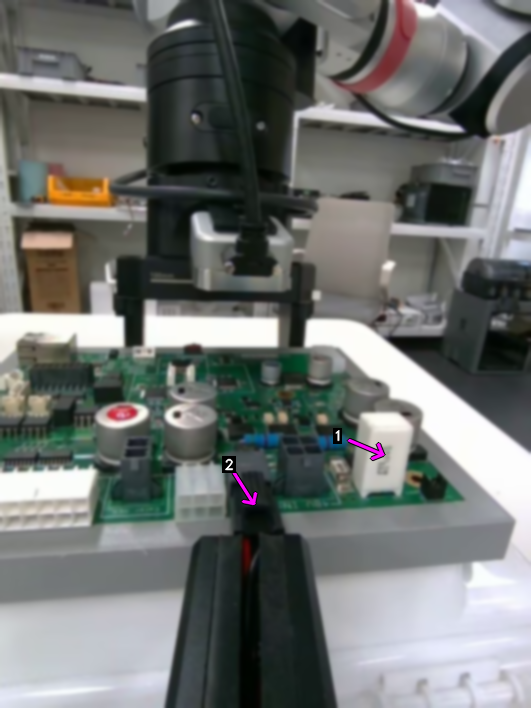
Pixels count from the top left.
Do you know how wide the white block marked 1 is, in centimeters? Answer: 1.7 cm
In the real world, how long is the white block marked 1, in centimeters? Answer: 2.6 cm
